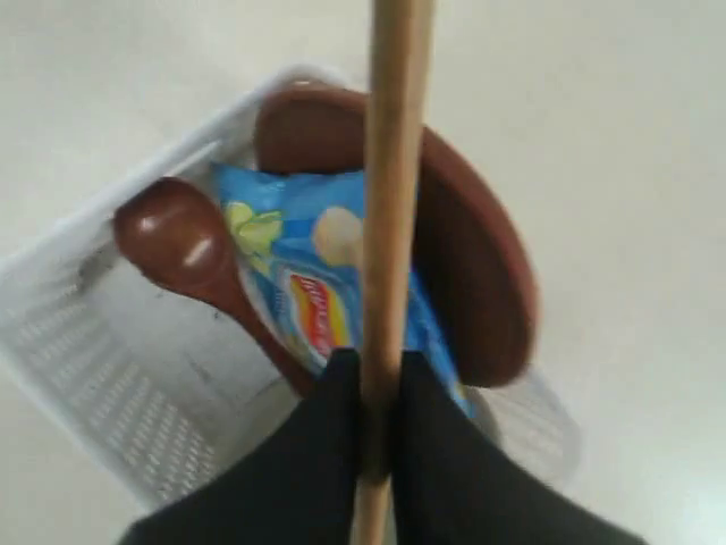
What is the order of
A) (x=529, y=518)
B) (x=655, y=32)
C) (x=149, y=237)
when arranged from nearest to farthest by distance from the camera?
(x=529, y=518), (x=149, y=237), (x=655, y=32)

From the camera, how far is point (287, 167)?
22.2cm

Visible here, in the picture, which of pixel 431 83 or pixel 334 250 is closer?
pixel 334 250

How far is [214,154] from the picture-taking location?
25.3 centimetres

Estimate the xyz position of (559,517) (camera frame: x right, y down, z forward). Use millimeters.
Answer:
(22, 29, 62)

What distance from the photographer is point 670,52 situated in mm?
348

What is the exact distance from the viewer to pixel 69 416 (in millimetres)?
206

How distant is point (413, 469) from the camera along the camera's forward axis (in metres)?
0.07

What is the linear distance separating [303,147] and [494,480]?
155 mm

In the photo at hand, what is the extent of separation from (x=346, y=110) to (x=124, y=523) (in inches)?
9.51

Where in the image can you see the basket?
(92, 363)

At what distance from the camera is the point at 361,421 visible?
8.7 centimetres

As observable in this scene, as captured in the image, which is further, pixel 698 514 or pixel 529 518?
pixel 698 514

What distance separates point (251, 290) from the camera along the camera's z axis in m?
0.24

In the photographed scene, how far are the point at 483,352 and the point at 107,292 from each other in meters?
0.18

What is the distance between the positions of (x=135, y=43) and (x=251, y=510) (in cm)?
25.4

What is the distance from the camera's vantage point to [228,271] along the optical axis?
23.1cm

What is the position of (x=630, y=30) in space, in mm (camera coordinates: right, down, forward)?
(161, -131, 338)
